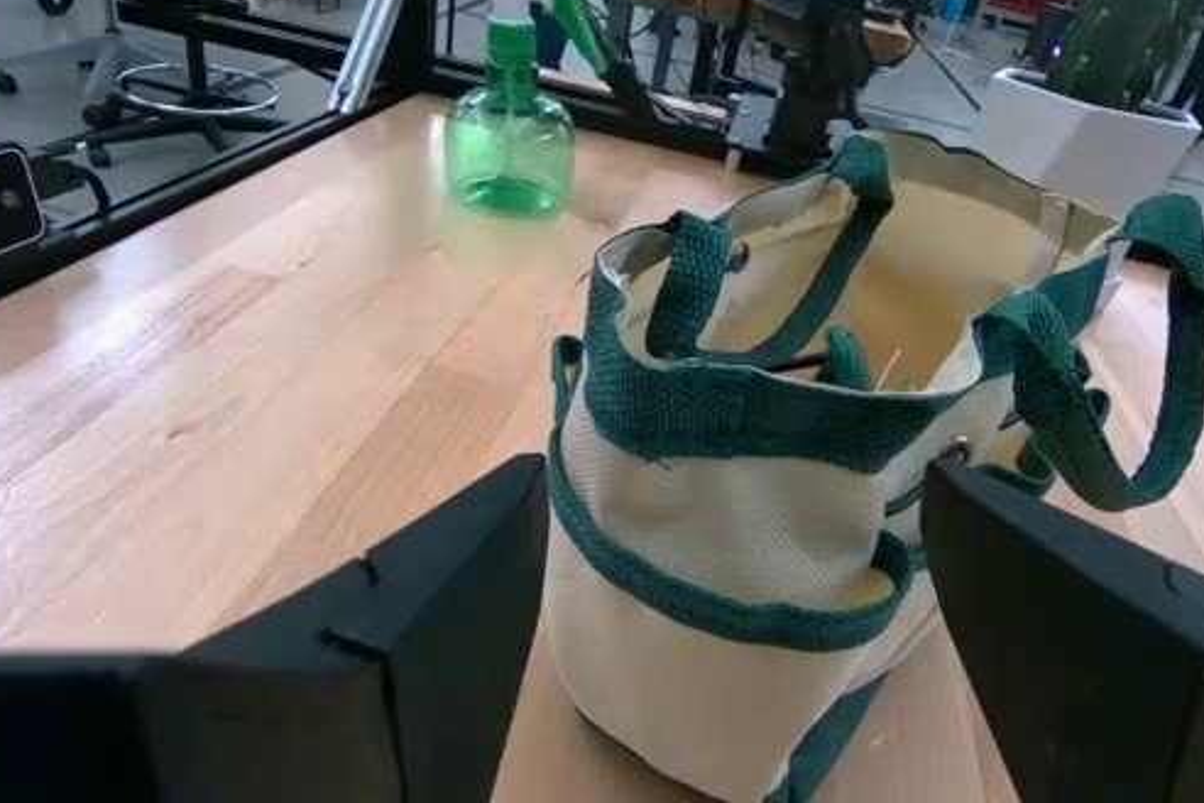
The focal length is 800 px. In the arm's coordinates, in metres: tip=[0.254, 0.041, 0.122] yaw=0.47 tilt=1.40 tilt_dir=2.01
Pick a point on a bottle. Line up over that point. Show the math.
Bottle: pixel (502, 140)
Spot straight below the gripper: below the picture
Gap right in the picture: about -0.104 m
Gap up in the picture: about 0.427 m
Picture right, in the arm's axes = (cos(yaw), sin(yaw)) = (cos(0.47), sin(0.47)) = (0.892, 0.453)
Picture up, in the arm's axes = (-sin(yaw), cos(yaw)) = (-0.453, 0.892)
Move = gap right * picture right + gap up * picture up = -0.104 * (0.892, 0.453) + 0.427 * (-0.453, 0.892) = (-0.286, 0.334) m
Goal = tip + move = (0.254, 0.041) + (-0.286, 0.334) = (-0.032, 0.375) m
Distance to move = sqrt((-0.286)^2 + 0.334^2) = 0.440 m
Lined up before moving (within 0.02 m)? 0.440 >= 0.02, so no
